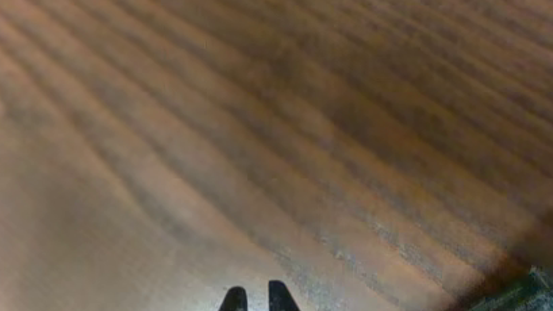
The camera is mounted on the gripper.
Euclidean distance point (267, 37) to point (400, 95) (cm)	5
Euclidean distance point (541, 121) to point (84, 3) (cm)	16
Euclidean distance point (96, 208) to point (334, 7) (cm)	11
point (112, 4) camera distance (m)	0.16
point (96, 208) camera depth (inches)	7
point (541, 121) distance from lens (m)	0.13
